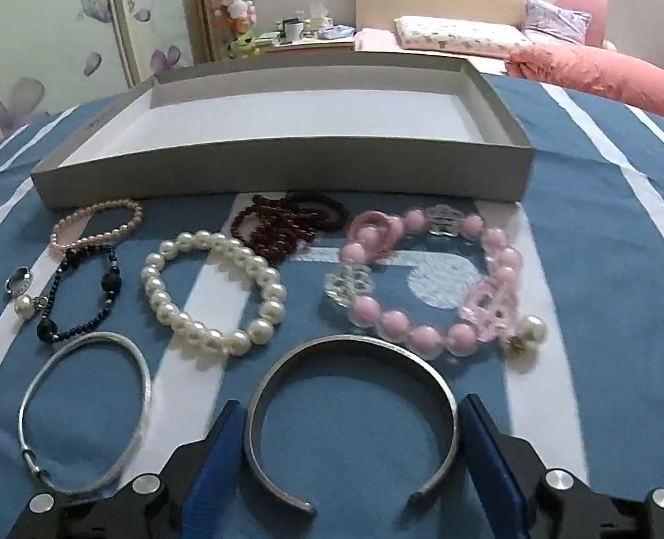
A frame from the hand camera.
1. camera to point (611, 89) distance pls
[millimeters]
about 871 millimeters
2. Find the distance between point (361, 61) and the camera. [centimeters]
about 33.6 centimeters
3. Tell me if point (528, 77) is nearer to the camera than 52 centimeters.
no
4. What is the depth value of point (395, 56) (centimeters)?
about 32.8 centimeters
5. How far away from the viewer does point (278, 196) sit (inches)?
about 8.3 inches
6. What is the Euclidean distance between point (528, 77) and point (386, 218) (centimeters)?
about 135.4 centimeters
